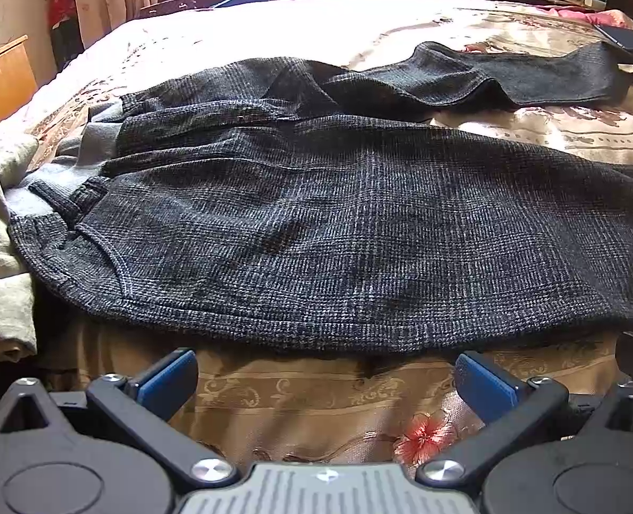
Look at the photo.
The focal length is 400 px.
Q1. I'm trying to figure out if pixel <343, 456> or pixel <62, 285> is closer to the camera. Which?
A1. Pixel <343, 456>

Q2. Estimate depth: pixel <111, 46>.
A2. Roughly 84.5 cm

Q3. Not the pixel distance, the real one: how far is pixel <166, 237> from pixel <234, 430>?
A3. Roughly 12.2 cm

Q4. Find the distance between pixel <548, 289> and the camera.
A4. Roughly 17.6 cm

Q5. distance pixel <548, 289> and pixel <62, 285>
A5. Roughly 26.1 cm

